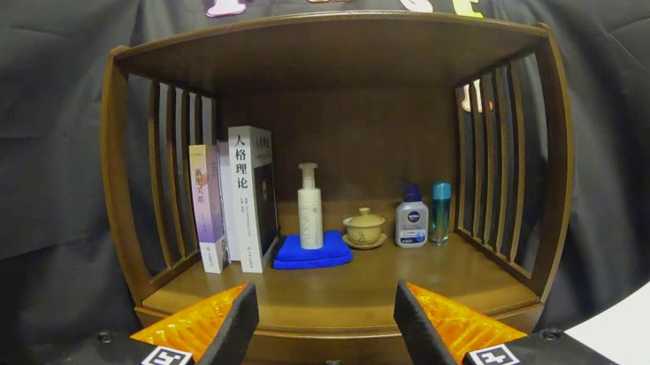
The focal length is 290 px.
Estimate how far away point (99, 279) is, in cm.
58.7
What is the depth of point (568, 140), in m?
0.243
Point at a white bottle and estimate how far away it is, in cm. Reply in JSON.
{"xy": [309, 193], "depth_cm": 51.1}
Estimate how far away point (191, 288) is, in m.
0.357
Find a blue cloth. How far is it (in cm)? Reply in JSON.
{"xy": [333, 255], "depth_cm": 46.2}
